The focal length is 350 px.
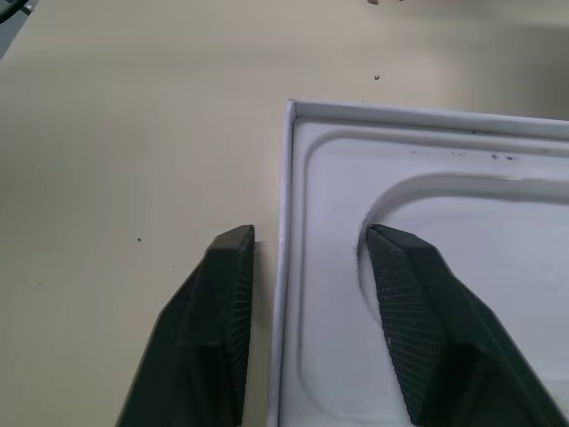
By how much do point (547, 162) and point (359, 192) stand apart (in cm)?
6.6

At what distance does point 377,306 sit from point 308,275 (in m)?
0.021

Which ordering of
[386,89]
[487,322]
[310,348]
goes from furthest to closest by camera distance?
[386,89], [310,348], [487,322]

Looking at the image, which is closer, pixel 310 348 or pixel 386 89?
pixel 310 348

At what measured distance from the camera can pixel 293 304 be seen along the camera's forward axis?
3.56 inches

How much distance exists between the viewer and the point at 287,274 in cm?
9.3

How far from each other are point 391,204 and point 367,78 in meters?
0.057

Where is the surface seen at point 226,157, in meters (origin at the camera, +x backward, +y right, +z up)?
(-0.117, -0.018, 0.018)

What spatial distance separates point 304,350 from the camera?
86 millimetres

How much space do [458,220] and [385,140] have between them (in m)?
0.034

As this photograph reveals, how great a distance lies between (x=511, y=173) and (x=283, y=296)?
0.277 ft

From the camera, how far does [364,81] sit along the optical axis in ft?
0.446

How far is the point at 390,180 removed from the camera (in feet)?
0.355

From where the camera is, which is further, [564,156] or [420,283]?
[564,156]

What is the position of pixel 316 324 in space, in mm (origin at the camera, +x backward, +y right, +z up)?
(-89, 9, -28)

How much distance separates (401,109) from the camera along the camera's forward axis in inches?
4.41

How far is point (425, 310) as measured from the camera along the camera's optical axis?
0.064 metres

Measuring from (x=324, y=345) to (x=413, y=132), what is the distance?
74mm

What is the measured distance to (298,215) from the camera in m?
0.101

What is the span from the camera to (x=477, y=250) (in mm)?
107

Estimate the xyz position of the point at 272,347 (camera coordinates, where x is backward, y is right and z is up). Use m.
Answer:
(-0.086, -0.002, -0.033)

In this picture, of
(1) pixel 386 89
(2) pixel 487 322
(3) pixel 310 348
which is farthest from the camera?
(1) pixel 386 89

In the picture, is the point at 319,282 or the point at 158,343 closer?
the point at 158,343
